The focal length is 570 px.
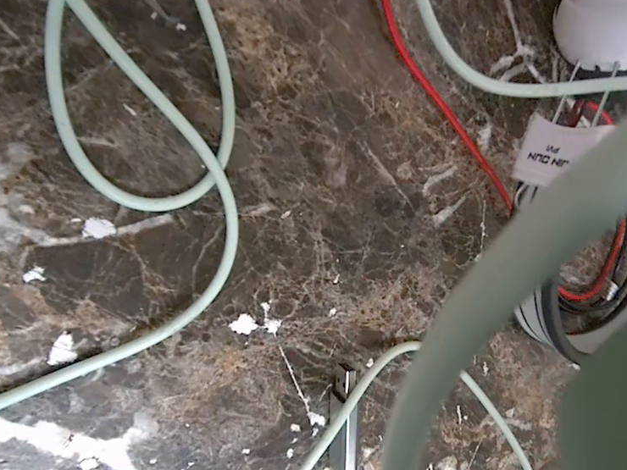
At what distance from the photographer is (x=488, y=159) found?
28.4cm

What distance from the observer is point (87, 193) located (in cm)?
19.7

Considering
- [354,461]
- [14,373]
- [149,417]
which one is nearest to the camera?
[14,373]

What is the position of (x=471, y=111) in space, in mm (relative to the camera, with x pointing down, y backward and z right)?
(-57, -274, 79)

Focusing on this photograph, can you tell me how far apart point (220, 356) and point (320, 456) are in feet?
0.229

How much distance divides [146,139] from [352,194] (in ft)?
0.284

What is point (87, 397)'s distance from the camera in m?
0.205

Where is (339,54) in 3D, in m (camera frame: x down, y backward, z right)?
(-0.069, -0.235, 0.012)

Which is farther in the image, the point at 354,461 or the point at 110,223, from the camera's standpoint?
the point at 354,461

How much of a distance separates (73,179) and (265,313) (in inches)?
3.31

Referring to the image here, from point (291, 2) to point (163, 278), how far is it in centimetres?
10.8

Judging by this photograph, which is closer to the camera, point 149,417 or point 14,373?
point 14,373

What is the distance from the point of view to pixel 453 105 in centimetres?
26.8

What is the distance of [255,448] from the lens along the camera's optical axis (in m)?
0.239

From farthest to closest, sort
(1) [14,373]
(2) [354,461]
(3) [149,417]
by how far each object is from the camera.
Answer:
(2) [354,461] > (3) [149,417] > (1) [14,373]

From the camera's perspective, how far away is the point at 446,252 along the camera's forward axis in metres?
0.278

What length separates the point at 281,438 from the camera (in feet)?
0.803

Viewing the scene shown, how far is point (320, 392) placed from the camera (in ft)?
0.827

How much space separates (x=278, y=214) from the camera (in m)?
0.231

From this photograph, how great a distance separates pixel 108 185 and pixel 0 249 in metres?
0.036

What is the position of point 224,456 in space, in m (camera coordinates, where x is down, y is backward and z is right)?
(0.083, -0.233, -0.034)

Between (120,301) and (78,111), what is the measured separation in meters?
0.061
